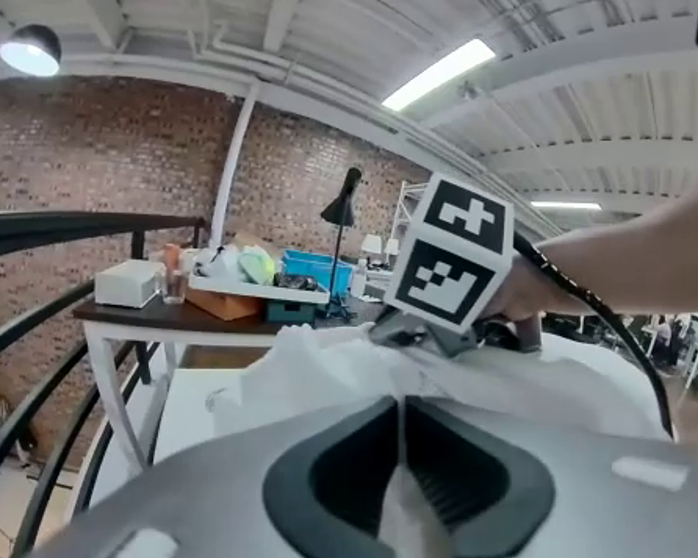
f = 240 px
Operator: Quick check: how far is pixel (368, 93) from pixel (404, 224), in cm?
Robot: Straight line: 181.6 cm.
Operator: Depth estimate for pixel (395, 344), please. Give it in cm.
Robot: Roughly 22.7 cm.
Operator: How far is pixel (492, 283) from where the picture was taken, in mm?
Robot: Roughly 115 mm.
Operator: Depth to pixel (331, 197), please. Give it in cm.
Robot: Roughly 286.0 cm.
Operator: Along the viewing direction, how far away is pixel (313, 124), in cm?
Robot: 259.6 cm.
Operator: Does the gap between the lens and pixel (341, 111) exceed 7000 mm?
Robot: no
